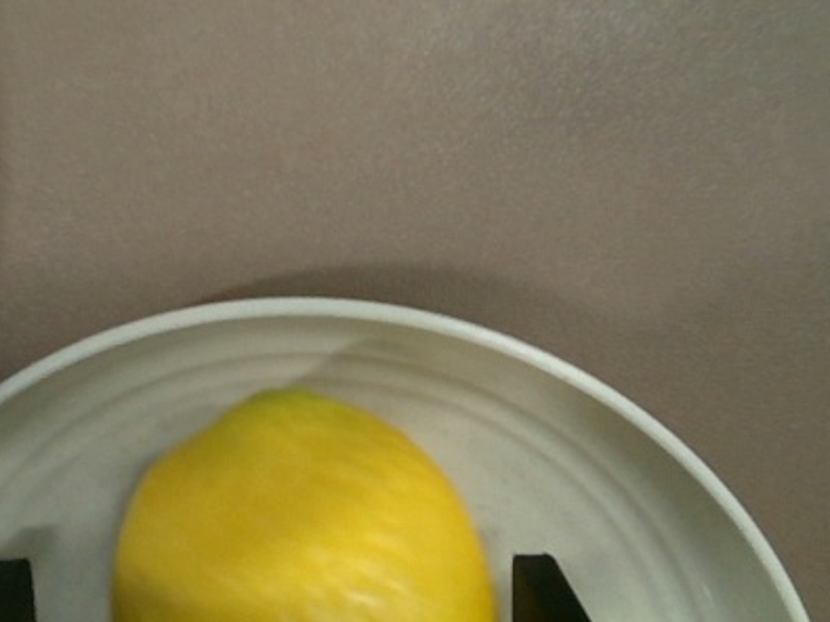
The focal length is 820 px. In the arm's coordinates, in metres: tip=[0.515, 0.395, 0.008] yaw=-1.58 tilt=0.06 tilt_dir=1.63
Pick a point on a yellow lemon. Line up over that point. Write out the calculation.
Yellow lemon: at (307, 585)
Where the gripper would land: (275, 568)
Gap right in the picture ≈ 0.010 m
Gap up in the picture ≈ 0.014 m (measured parallel to the ground, though from here the point appears below the landing spot)
Picture right, in the arm's axes = (cos(yaw), sin(yaw)) = (cos(-1.58), sin(-1.58)) = (-0.009, -1.000)
Picture up, in the arm's axes = (-sin(yaw), cos(yaw)) = (1.000, -0.009)
Move = gap right × picture right + gap up × picture up = 0.010 × (-0.009, -1.000) + 0.014 × (1.000, -0.009) = (0.014, -0.010) m
Goal = tip + move = (0.515, 0.395) + (0.014, -0.010) = (0.529, 0.385) m
Distance to move = √(0.014² + (-0.010)²) = 0.017 m
Lined up before the move (within 0.02 m)? 0.017 < 0.02, so yes
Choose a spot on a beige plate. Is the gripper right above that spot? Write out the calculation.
Beige plate: at (639, 461)
Where the gripper would land: (275, 568)
Gap right in the picture ≈ 0.071 m
Gap up in the picture ≈ 0.025 m
Picture right, in the arm's axes = (cos(yaw), sin(yaw)) = (cos(-1.58), sin(-1.58)) = (-0.009, -1.000)
Picture up, in the arm's axes = (-sin(yaw), cos(yaw)) = (1.000, -0.009)
Move = gap right × picture right + gap up × picture up = 0.071 × (-0.009, -1.000) + 0.025 × (1.000, -0.009) = (0.024, -0.071) m
Goal = tip + move = (0.515, 0.395) + (0.024, -0.071) = (0.539, 0.324) m
Distance to move = √(0.024² + (-0.071)²) = 0.075 m
Lined up (within 0.02 m)? 0.075 ≥ 0.02, so no
